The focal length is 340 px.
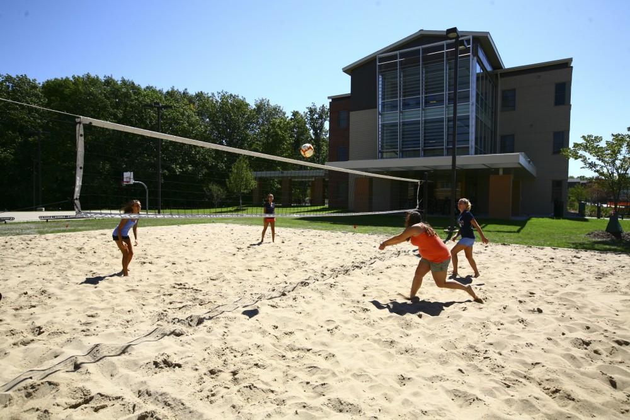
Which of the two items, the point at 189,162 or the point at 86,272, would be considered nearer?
the point at 86,272

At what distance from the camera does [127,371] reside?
2773mm

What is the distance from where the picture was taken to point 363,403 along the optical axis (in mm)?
2375

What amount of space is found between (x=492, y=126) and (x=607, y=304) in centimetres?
2336

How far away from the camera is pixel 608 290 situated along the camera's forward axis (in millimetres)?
4980

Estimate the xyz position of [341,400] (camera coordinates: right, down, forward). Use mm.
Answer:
(191, 1365, 2398)

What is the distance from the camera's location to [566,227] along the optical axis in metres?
14.8

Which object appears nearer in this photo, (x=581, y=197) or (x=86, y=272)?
(x=86, y=272)

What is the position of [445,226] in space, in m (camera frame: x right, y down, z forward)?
(5.69, 0.72, 14.68)

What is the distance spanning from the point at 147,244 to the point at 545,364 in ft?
27.5

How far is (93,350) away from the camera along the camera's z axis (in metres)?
3.06

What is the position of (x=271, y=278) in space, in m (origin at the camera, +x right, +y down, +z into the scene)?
(-0.73, 1.16, 5.68)

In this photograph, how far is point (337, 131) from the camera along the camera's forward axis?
2995 cm

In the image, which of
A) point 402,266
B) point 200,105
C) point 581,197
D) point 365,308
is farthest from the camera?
point 200,105

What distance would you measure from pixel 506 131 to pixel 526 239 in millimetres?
18315

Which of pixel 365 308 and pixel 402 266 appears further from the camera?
pixel 402 266

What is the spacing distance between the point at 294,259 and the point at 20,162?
3595 centimetres

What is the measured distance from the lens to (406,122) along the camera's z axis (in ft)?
72.0

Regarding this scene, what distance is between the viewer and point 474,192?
2369 centimetres

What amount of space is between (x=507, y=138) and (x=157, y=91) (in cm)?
3968

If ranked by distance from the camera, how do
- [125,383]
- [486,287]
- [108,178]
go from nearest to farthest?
[125,383], [486,287], [108,178]

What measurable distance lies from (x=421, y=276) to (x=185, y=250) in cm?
550

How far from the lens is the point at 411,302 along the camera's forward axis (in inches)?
177
